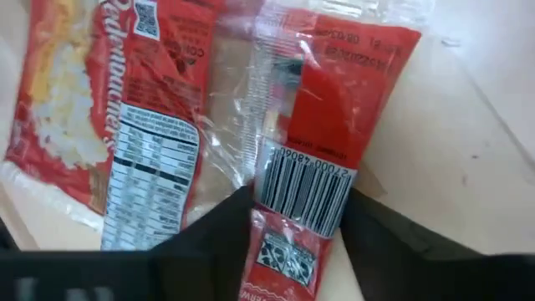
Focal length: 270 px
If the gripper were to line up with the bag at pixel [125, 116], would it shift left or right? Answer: left
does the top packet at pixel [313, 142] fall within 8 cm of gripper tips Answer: yes
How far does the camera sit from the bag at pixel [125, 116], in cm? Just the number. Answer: 11.1
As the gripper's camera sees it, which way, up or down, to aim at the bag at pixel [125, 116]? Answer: up
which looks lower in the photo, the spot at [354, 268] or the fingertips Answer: the spot at [354, 268]
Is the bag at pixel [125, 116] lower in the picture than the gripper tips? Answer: no
